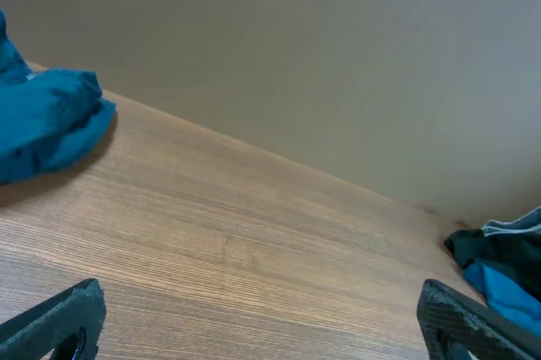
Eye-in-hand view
[request] I'm aiming for the cloth @ (24, 125): left or right from here?
[reply] Left
[request] How far must the jaws travel forward to reach the level of the cloth @ (24, 125) in centimetres?
[reply] 21.4 centimetres
